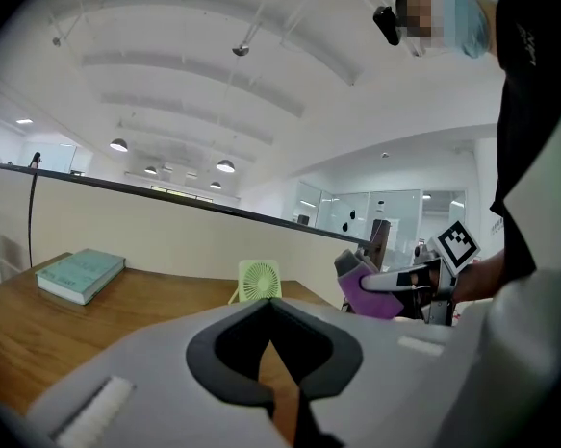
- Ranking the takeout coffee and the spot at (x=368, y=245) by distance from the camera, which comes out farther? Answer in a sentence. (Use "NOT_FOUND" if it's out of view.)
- NOT_FOUND
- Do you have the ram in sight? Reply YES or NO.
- NO
- Estimate the distance between the camera and the spot at (x=231, y=318). Tell me briefly.
- 0.07 m, roughly.
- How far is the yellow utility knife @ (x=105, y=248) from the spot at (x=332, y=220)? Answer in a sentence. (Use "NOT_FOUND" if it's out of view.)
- NOT_FOUND
- How far away from the viewer does the spot at (x=174, y=149) sit? Tell me briefly.
- Depth: 4.15 m.
